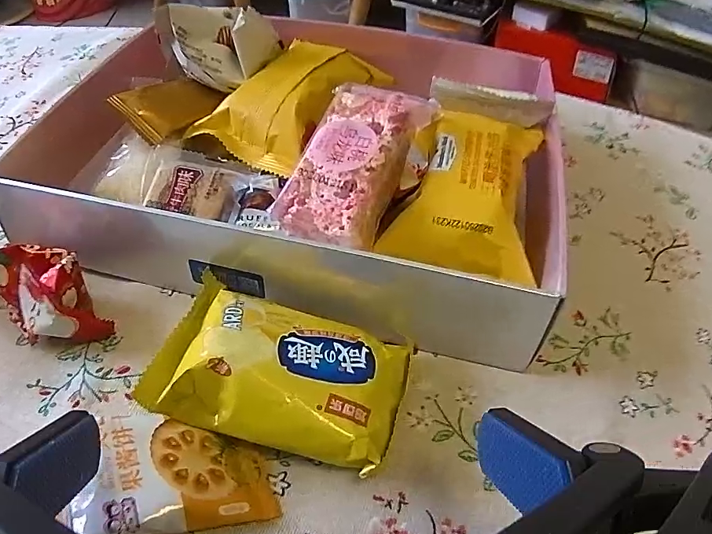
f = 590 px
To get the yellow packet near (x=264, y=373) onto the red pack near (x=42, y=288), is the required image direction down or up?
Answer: Up
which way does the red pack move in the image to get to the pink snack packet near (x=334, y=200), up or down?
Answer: Up
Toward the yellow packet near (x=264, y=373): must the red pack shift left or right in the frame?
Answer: Right
